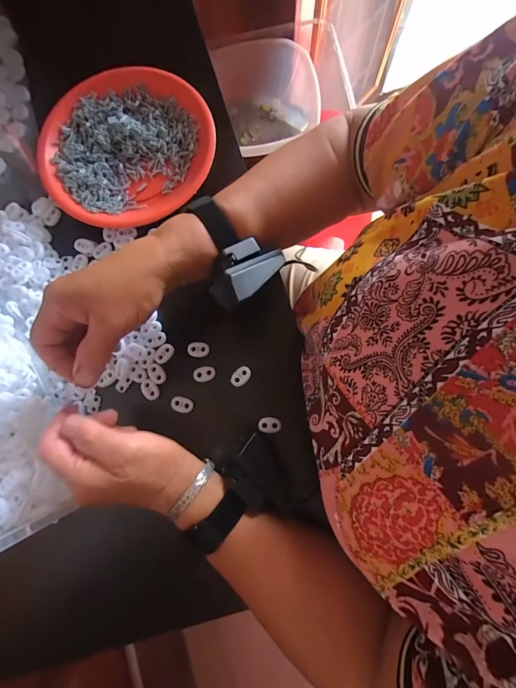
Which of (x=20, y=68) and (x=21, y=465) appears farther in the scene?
(x=20, y=68)

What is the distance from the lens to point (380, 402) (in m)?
0.202

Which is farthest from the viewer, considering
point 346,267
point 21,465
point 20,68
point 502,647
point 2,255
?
point 20,68

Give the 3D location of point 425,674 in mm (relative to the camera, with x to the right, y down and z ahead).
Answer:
(100, 198, 198)

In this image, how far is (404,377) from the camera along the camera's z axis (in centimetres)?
19.0

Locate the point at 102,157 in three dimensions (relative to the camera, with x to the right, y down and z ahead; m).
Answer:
(-0.176, -0.212, 0.377)

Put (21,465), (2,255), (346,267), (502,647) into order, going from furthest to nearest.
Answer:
(2,255) > (21,465) > (346,267) > (502,647)

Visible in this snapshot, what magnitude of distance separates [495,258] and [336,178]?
0.182 meters

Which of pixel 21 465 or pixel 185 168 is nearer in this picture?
pixel 21 465

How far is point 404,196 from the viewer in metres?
0.240

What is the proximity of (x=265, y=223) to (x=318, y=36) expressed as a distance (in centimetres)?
56.4

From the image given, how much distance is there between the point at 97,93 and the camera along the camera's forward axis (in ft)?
1.260

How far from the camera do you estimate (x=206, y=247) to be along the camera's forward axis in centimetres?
26.4

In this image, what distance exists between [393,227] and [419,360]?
0.088 meters

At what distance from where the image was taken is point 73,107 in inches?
15.02

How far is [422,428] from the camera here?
0.181m

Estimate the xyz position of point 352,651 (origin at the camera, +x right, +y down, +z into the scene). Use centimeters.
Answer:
(7.1, 23.0, 24.8)

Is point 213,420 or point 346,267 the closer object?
point 346,267

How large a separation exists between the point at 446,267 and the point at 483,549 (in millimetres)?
131

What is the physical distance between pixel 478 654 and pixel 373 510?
7.1 centimetres

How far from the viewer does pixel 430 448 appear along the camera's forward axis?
177 mm

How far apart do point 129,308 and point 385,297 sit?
17.8 cm

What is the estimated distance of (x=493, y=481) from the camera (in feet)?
0.503
